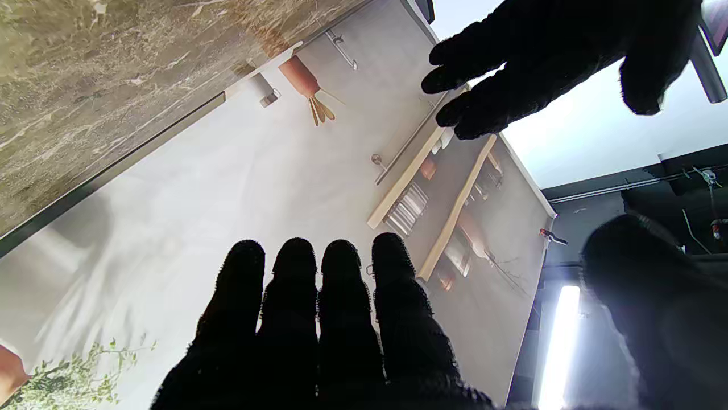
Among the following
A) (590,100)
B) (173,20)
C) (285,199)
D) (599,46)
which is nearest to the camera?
(599,46)

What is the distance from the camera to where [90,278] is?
0.49m

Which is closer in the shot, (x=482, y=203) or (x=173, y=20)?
(x=173, y=20)

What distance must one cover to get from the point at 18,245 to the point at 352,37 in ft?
2.81

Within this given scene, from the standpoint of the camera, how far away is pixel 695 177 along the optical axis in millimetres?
2006

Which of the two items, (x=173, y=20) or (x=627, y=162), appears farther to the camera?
(x=627, y=162)

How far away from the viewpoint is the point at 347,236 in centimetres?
76.0

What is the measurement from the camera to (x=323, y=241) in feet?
2.37

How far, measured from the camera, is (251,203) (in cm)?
65.3

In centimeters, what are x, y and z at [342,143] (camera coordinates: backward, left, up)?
(-80.5, 3.0, 15.6)

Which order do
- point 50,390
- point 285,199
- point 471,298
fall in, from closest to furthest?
point 50,390
point 285,199
point 471,298

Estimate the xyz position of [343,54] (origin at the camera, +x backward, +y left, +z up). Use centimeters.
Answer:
(-86.5, 2.7, 41.4)

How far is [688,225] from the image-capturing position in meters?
2.17

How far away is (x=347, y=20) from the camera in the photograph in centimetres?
89.7

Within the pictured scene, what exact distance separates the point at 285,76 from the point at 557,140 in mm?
2142

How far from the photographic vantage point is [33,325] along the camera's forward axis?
17.33 inches

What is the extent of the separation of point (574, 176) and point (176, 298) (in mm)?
2798

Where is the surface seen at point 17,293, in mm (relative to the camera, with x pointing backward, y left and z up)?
(-437, 483, -130)

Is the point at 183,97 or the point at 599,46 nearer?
the point at 599,46

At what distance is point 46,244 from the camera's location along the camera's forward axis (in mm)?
463

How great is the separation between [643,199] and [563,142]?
30.66 inches

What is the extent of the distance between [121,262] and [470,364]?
899 millimetres

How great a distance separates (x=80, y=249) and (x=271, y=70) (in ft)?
1.69
